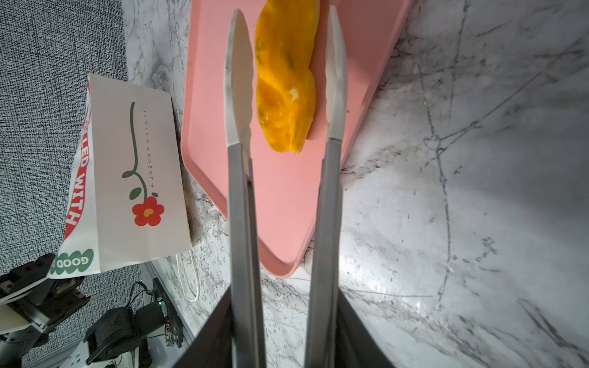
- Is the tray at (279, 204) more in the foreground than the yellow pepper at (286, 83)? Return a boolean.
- False
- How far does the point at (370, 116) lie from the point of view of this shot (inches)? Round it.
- 6 inches.
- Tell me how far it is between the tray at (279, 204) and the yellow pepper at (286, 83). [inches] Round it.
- 4 inches.
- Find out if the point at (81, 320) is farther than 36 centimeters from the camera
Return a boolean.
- True
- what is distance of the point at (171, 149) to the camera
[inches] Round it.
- 14 inches.
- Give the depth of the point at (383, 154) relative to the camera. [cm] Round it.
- 14 centimeters.
